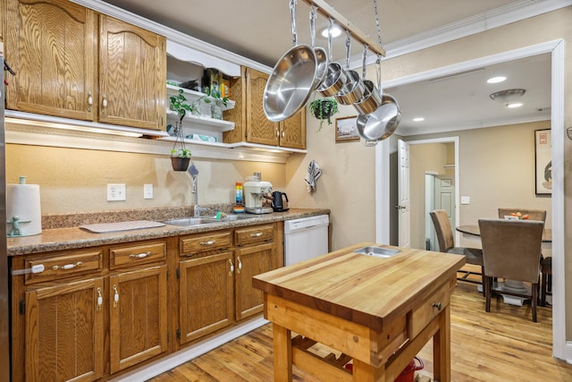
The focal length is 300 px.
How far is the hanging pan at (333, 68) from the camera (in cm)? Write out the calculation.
Edge pixels: (336, 24), (324, 96)
Physical size ≈ 35.6 cm
Apparent size = √((336 - 324)² + (96 - 24)²) = 73 px
Depth = focal length · physical size / apparent size = 300 · 35.6 / 73 = 146.3 cm
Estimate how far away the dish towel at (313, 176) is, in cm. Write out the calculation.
Edge pixels: (316, 161), (308, 192)
Physical size ≈ 35.9 cm
Apparent size = √((316 - 308)² + (192 - 161)²) = 32 px
Depth = focal length · physical size / apparent size = 300 · 35.9 / 32 = 336.6 cm
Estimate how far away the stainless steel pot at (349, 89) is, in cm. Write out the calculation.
Edge pixels: (356, 71), (342, 105)
Physical size ≈ 19.4 cm
Apparent size = √((356 - 342)² + (105 - 71)²) = 37 px
Depth = focal length · physical size / apparent size = 300 · 19.4 / 37 = 157.3 cm
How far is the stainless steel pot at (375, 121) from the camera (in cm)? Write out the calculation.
Edge pixels: (360, 136), (399, 105)
Physical size ≈ 32.3 cm
Apparent size = √((399 - 360)² + (136 - 105)²) = 50 px
Depth = focal length · physical size / apparent size = 300 · 32.3 / 50 = 193.8 cm
